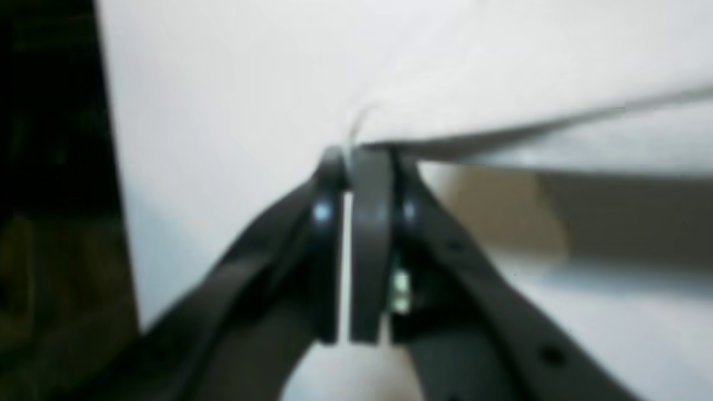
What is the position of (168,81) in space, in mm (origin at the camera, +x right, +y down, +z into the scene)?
(-100, -63, 251)

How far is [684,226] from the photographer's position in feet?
0.584

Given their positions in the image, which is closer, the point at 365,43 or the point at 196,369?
the point at 196,369

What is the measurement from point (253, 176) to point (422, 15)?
112mm

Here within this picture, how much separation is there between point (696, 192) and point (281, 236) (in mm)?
162

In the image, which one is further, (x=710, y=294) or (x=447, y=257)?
(x=710, y=294)

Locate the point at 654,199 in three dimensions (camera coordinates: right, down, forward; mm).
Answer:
(114, 0, 180)

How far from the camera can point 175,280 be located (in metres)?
0.274

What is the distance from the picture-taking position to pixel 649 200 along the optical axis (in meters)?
0.181

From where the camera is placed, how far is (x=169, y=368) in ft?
0.200

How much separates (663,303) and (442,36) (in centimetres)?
13.9

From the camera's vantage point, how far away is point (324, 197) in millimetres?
100

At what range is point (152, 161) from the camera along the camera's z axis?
26.5cm

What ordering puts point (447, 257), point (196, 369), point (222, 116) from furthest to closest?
point (222, 116) > point (447, 257) > point (196, 369)

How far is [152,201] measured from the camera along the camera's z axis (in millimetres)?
270

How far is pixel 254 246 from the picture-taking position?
87mm

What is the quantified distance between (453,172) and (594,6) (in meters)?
0.081

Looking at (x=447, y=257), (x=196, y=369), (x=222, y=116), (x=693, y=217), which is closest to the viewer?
(x=196, y=369)

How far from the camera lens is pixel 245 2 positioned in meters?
0.227

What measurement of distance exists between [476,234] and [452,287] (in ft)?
0.436

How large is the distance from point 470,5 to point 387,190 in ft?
0.395

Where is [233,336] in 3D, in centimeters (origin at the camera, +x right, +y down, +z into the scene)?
(-1.8, 2.0, 6.8)

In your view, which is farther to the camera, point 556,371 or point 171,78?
point 171,78
